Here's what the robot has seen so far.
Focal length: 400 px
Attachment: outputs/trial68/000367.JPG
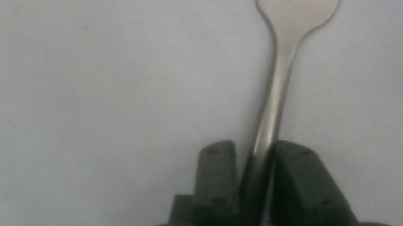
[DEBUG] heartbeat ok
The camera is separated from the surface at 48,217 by 11.3 centimeters.
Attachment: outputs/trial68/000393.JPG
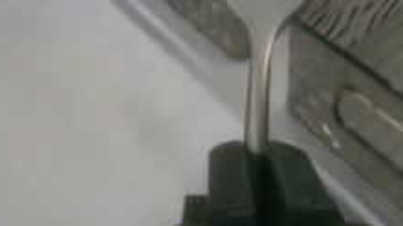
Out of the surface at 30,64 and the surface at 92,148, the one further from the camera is the surface at 30,64.
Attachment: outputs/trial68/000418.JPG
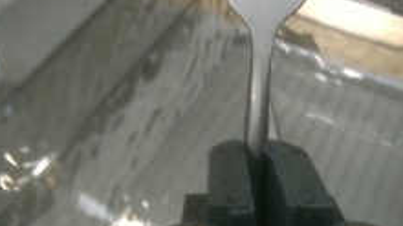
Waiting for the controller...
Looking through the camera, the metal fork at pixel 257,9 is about 9.1 centimeters away.
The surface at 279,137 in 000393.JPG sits 21.7 centimeters from the camera.
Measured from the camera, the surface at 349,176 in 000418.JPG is 23.7 centimeters away.
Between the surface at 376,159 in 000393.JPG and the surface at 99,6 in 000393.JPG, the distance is 20.9 centimeters.
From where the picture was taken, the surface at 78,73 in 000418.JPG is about 22.1 centimeters away.
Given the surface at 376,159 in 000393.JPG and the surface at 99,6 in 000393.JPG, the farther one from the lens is the surface at 99,6 in 000393.JPG.
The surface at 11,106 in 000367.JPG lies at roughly 11.4 centimeters from the camera.
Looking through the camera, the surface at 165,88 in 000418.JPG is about 23.1 centimeters away.
